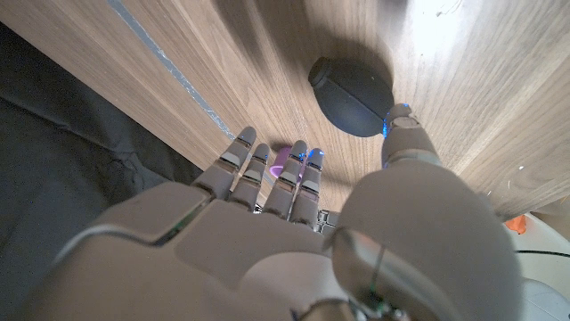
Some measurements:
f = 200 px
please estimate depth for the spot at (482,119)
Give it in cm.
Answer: 18.3
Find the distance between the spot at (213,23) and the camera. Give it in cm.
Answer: 18.5
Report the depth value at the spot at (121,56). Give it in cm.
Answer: 26.9
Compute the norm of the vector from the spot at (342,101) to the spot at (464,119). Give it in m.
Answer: 0.131
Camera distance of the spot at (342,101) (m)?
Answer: 0.155
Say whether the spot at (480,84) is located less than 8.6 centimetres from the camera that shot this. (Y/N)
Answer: N
